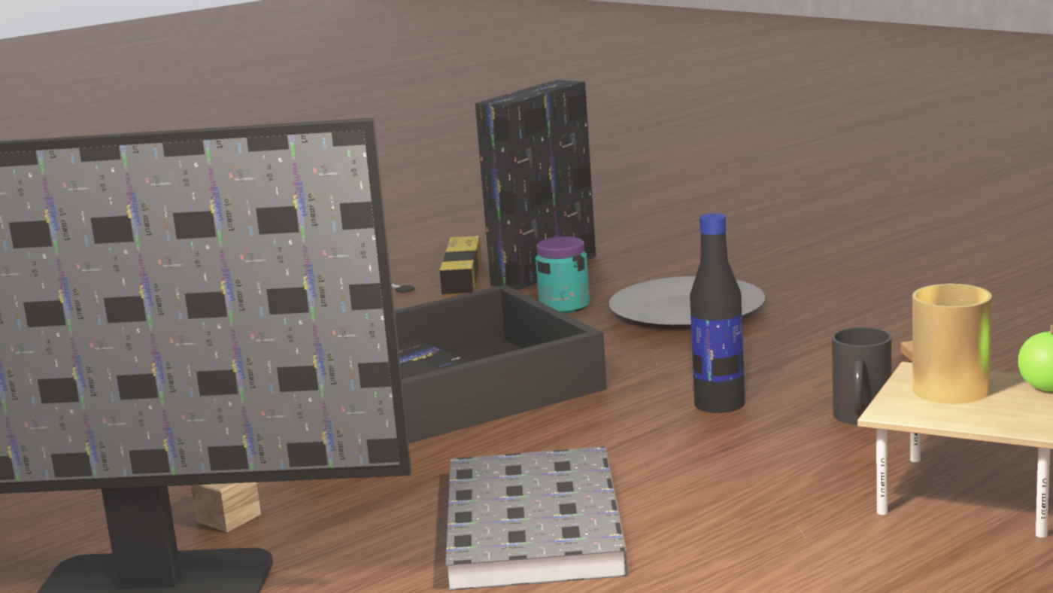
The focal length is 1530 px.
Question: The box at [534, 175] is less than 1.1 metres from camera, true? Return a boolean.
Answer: False

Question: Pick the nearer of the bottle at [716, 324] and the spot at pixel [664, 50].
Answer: The bottle at [716, 324]

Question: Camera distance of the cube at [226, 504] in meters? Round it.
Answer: 1.6 metres

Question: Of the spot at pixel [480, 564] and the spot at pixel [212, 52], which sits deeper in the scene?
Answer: The spot at pixel [212, 52]

